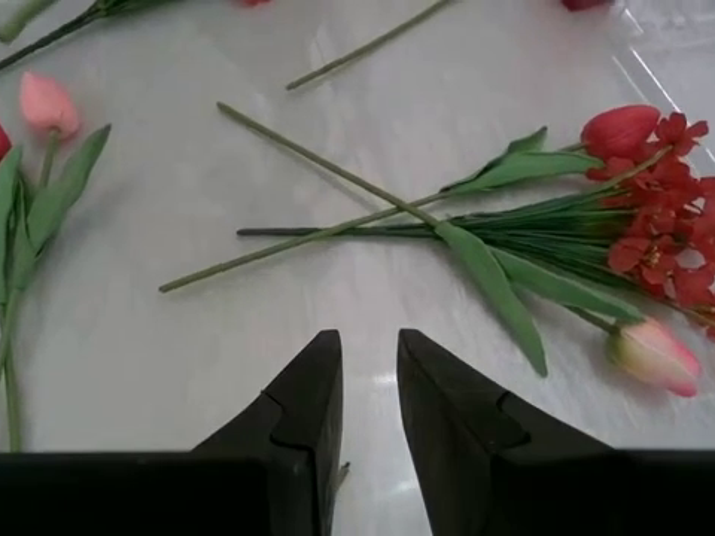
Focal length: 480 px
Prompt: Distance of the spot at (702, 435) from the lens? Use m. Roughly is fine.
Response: Roughly 0.26 metres from the viewpoint.

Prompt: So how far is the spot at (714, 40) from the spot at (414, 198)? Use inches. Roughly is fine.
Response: Best guess: 13 inches.

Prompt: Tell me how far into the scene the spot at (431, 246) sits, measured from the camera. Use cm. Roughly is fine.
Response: I'd say 30 centimetres.

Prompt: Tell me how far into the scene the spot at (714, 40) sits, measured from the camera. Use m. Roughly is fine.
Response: 0.42 metres.

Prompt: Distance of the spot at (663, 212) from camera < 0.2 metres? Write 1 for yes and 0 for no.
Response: 0

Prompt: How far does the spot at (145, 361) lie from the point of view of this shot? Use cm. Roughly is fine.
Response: About 25 centimetres from the camera.

